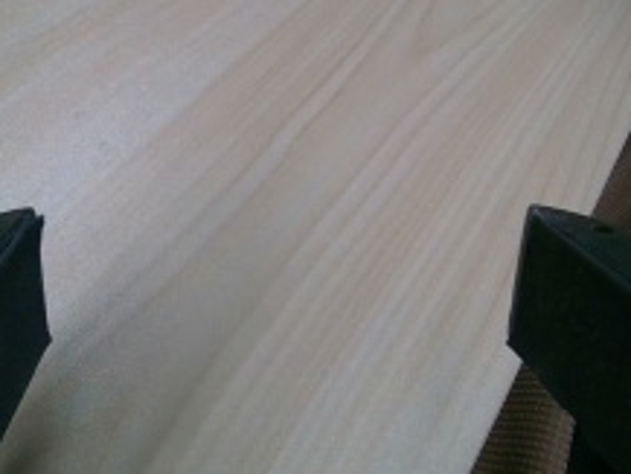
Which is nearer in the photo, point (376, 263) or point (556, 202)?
point (376, 263)

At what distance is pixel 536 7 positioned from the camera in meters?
0.237

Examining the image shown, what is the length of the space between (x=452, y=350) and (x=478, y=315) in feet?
0.044

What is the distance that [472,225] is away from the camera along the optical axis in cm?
18.4

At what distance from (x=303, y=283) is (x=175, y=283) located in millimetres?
32

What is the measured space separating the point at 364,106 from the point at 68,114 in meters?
0.084

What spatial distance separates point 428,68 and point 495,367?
0.302 feet

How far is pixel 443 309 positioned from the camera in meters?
0.170

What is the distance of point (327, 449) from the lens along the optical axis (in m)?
0.143

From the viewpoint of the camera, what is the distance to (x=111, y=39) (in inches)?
6.21

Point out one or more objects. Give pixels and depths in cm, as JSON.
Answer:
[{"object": "wooden table", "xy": [210, 74], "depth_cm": 16.7}]

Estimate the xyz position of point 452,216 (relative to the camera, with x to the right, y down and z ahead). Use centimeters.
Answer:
(3.7, -0.6, 18.2)

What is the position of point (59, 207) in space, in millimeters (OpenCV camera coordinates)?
(-58, -6, 136)

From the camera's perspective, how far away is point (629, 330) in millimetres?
79

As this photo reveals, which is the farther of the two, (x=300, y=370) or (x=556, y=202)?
(x=556, y=202)

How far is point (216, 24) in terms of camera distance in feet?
0.571

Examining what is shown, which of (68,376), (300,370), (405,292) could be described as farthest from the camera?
(405,292)

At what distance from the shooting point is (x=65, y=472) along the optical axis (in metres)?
0.118
